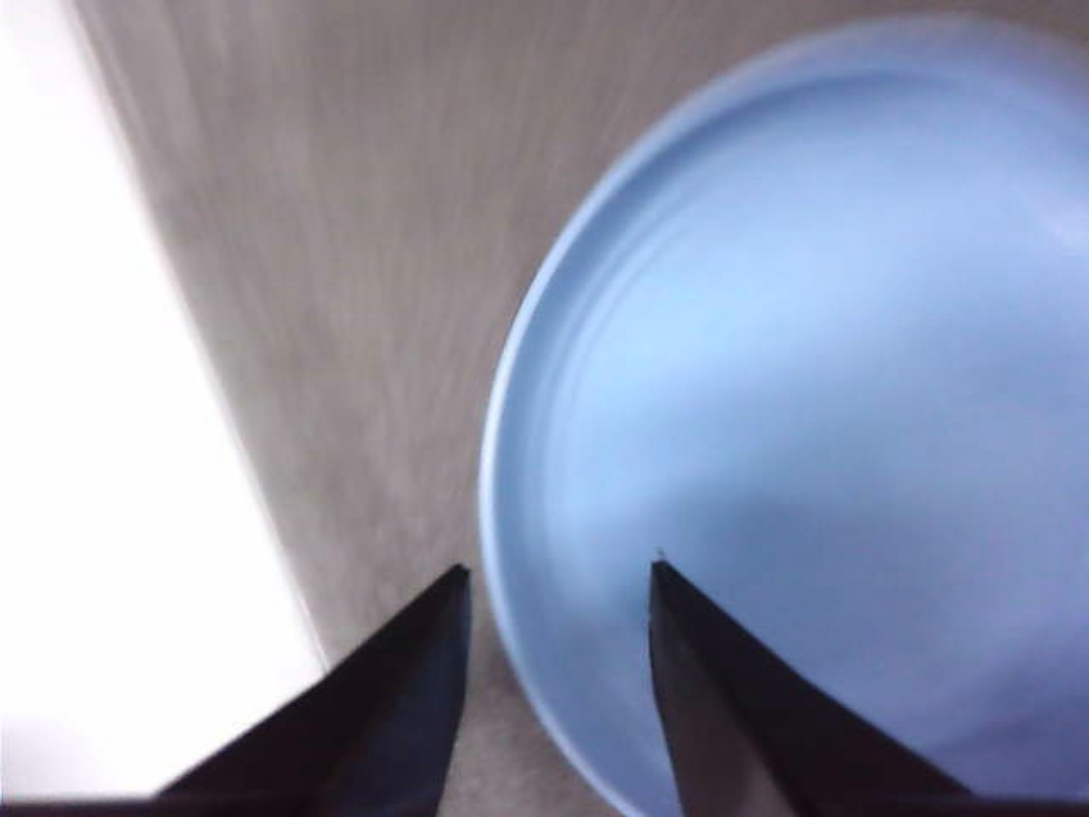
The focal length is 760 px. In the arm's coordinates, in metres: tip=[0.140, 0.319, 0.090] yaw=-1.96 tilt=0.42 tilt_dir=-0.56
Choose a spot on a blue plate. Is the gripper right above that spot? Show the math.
Blue plate: pixel (815, 392)
Where the gripper would land: (541, 541)
Gap right in the picture ~ 0.070 m
Gap up in the picture ~ 0.036 m
Picture right, in the arm's axes = (cos(yaw), sin(yaw)) = (cos(-1.96), sin(-1.96)) = (-0.379, -0.925)
Picture up, in the arm's axes = (-sin(yaw), cos(yaw)) = (0.925, -0.379)
Move = gap right * picture right + gap up * picture up = 0.070 * (-0.379, -0.925) + 0.036 * (0.925, -0.379) = (0.007, -0.078) m
Goal = tip + move = (0.140, 0.319) + (0.007, -0.078) = (0.147, 0.241) m
Distance to move = sqrt(0.007**2 + (-0.078)**2) = 0.078 m
Lined up (within 0.02 m)? 0.078 >= 0.02, so no
